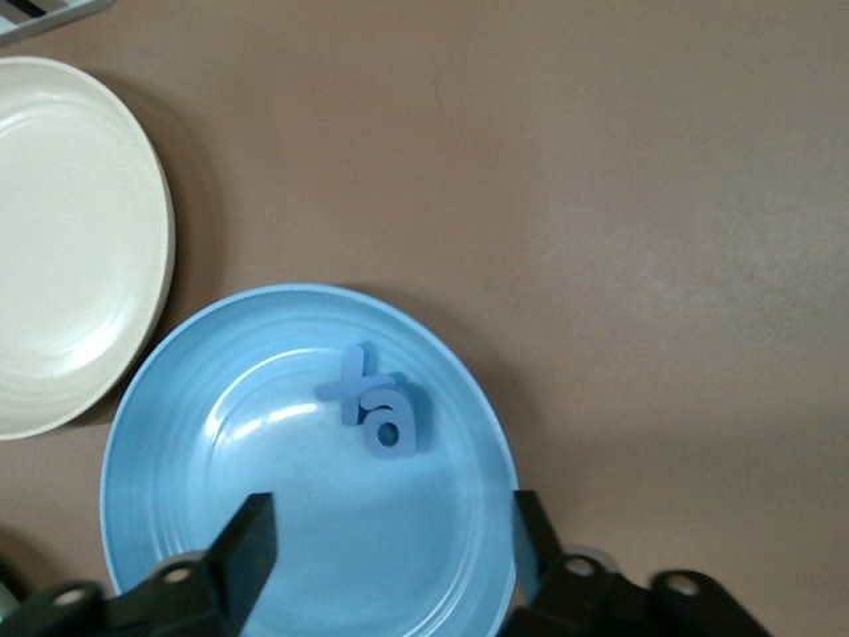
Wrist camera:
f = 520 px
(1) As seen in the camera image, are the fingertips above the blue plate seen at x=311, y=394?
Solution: no
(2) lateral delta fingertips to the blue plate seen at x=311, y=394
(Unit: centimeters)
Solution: left: 4.4 cm
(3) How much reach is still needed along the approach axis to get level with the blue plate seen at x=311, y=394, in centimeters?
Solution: 8.6 cm
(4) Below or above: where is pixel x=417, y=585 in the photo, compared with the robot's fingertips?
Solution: below
